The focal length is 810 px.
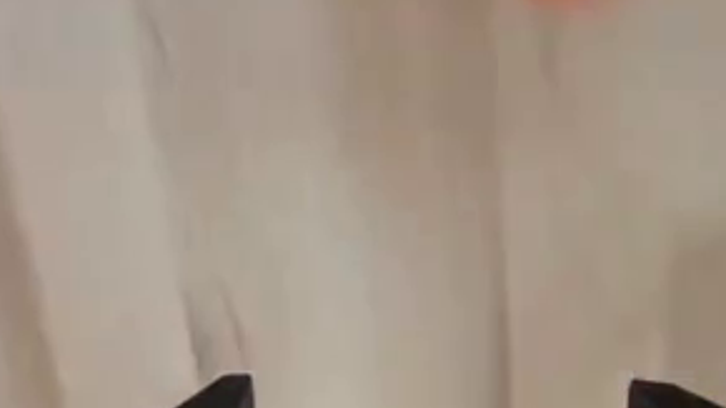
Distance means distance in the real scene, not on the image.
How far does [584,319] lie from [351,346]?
70 millimetres

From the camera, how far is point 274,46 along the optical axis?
0.219 metres

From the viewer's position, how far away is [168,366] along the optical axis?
24.5 centimetres

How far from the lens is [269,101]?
0.223 metres

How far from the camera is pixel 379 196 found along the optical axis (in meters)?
0.229

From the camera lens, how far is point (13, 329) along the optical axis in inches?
9.57

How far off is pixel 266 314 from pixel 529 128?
9.2 centimetres

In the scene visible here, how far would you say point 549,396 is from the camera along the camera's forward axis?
24.6cm

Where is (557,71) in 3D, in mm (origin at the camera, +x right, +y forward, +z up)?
(52, 219, 35)

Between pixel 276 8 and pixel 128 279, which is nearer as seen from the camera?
pixel 276 8

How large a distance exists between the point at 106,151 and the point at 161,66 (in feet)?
0.094

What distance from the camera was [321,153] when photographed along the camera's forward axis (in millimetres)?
226

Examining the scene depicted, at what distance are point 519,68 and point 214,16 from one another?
0.081 m

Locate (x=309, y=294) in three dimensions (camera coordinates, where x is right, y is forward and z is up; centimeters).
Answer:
(-1.6, 23.8, -2.7)

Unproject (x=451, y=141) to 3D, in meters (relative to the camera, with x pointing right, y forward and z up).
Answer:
(0.024, 0.225, 0.017)

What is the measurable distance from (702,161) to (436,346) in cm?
9.1

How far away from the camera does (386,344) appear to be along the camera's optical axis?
0.793ft

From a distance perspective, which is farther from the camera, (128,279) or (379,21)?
(128,279)

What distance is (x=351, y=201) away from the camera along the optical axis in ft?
0.754

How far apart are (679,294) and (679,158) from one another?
4.1 cm

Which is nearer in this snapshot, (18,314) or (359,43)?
(359,43)
